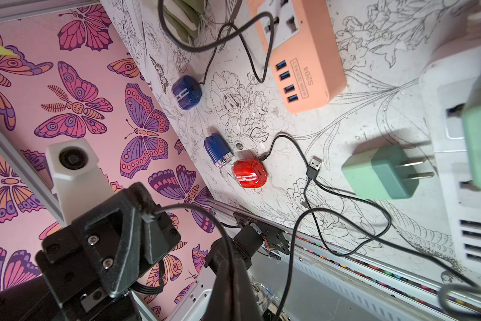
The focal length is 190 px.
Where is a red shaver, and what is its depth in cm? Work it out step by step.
Position in the image: (249, 173)
Edge pixels: (247, 158), (253, 188)
Size in pixels = √((253 - 247)² + (188 - 158)²) = 31 px
Physical size ≈ 5.4 cm
Distance from the camera = focal length · physical size / size in pixels = 190 · 5.4 / 31 = 33.1 cm
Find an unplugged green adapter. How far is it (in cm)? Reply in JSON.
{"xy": [382, 173], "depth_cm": 16.3}
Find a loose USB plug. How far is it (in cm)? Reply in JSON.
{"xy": [315, 164], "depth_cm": 24.5}
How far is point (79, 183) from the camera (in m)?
0.179
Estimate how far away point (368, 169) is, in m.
0.171
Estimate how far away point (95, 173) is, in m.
0.189
